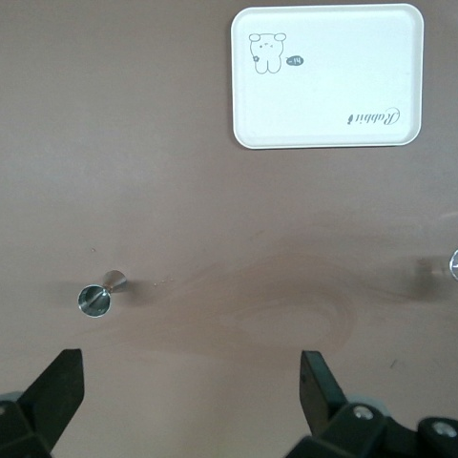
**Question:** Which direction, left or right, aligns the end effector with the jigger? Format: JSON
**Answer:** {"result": "left"}

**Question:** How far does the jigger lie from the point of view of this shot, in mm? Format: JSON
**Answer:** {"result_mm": 545}

